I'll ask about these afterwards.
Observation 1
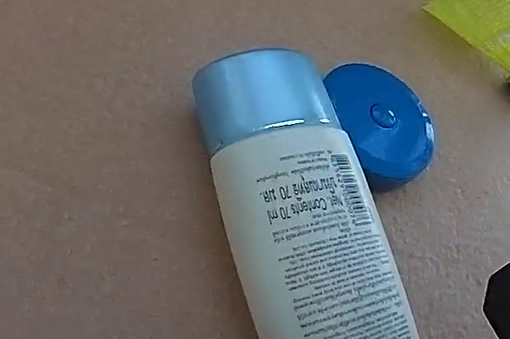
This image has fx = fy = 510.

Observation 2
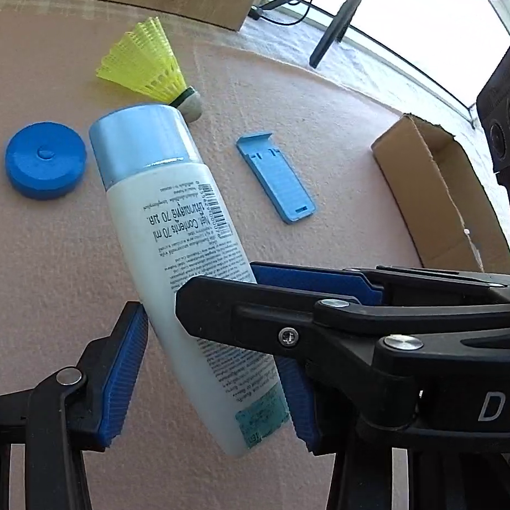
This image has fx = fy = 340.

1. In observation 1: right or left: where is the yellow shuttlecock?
right
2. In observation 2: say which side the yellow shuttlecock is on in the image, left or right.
left
